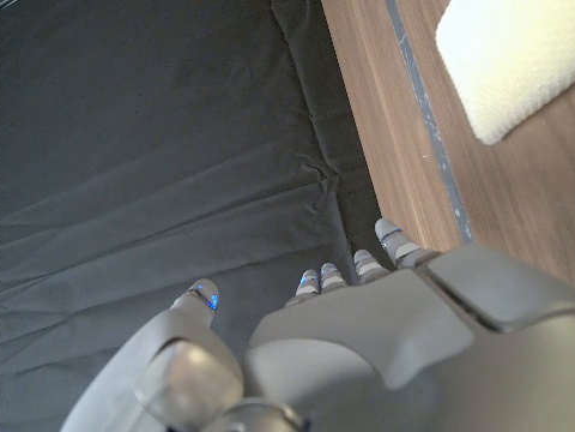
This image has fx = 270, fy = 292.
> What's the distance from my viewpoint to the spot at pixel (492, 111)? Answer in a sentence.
The spot at pixel (492, 111) has a depth from the camera of 0.136 m.
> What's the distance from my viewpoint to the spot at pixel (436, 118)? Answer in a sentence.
The spot at pixel (436, 118) has a depth from the camera of 0.219 m.
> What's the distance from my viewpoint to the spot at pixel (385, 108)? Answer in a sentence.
The spot at pixel (385, 108) has a depth from the camera of 0.333 m.
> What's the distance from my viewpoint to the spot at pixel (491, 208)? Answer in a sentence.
The spot at pixel (491, 208) has a depth from the camera of 0.174 m.
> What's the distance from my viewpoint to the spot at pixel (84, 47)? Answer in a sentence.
The spot at pixel (84, 47) has a depth from the camera of 0.681 m.
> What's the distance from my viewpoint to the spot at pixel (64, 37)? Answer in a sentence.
The spot at pixel (64, 37) has a depth from the camera of 0.707 m.
